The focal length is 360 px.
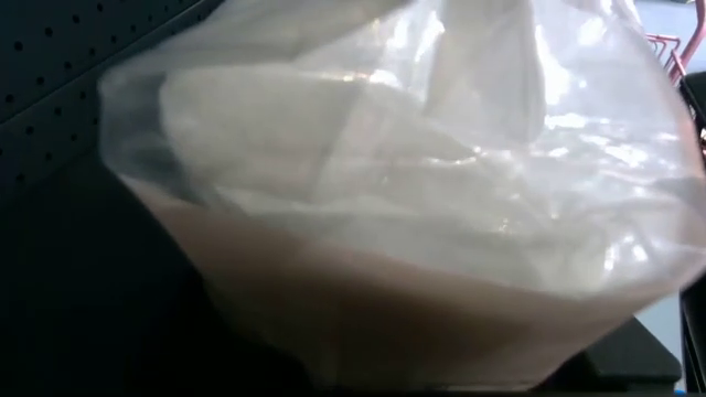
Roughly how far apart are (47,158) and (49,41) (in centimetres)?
8.7

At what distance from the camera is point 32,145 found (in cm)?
26.9

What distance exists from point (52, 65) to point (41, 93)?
0.075ft

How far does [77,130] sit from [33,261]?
11.7 centimetres

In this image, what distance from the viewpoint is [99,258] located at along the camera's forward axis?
9.65 inches

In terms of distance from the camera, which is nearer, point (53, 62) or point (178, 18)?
point (53, 62)

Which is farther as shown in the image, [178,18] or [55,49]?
[178,18]

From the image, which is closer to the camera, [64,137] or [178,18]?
[64,137]

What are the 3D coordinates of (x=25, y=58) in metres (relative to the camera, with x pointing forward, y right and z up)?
(0.256, -0.231, 0.102)

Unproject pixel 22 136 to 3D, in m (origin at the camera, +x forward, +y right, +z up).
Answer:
(0.262, -0.239, 0.048)

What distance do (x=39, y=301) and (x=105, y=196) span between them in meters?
0.09

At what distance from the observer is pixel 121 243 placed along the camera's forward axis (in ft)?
0.83

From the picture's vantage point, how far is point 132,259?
0.25 metres

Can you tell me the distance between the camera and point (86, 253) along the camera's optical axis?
0.25 metres

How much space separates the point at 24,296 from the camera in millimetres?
221

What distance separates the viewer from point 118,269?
0.790 ft

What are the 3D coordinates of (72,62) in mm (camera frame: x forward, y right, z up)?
(285, -221, 111)

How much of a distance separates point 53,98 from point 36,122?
0.88 inches

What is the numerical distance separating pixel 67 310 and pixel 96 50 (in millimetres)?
214

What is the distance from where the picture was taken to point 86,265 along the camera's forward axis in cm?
24.0

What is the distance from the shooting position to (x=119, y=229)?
26.0 centimetres
